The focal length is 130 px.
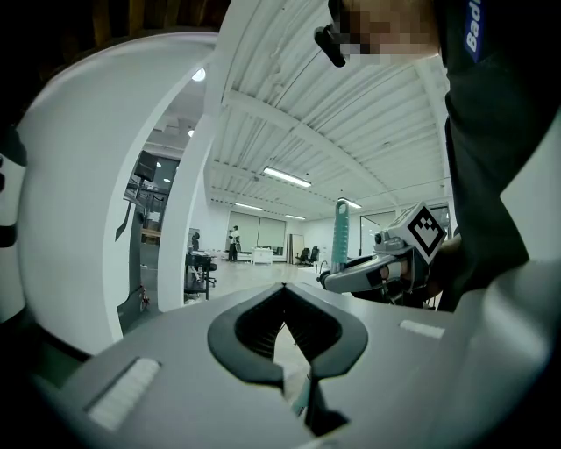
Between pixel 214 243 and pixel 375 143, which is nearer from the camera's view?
pixel 375 143

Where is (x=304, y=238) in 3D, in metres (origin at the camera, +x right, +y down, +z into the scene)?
(0.987, 0.856, 5.749)

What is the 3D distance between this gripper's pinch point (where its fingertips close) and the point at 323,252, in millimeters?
5421

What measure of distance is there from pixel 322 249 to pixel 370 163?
12.089 ft

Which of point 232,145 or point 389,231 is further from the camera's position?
point 232,145

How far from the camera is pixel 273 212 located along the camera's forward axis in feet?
17.943

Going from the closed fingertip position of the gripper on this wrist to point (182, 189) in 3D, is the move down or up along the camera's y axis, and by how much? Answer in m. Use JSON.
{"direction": "up", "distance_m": 0.359}

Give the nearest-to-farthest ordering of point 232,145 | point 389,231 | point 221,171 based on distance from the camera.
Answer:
point 389,231
point 232,145
point 221,171

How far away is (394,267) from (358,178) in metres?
3.595

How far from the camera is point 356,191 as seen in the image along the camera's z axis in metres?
3.748

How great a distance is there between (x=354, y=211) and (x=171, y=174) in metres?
8.371

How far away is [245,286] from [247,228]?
2998 mm

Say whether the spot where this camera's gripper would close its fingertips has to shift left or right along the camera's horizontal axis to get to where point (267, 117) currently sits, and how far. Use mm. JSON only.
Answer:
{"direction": "left", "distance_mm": 196}

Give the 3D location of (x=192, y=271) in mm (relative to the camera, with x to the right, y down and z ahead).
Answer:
(-1799, 1042, 2260)

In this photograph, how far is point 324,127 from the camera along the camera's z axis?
5.766 feet

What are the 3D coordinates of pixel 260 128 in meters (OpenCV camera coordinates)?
(-0.345, -1.468, 1.873)

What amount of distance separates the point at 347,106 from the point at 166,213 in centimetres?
247.2

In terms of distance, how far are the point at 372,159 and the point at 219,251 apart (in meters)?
6.265

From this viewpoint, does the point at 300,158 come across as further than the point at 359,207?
No

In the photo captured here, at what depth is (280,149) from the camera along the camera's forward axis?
2.393 m

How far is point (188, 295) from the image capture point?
5.723 feet

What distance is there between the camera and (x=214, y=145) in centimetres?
214.6

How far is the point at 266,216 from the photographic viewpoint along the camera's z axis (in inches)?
221.70

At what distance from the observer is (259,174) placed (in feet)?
11.115

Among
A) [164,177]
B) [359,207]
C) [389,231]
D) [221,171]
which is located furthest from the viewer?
[164,177]

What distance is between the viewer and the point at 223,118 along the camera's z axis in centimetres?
167.4

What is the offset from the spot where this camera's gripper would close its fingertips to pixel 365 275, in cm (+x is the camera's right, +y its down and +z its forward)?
(9.7, 1.7, 3.2)
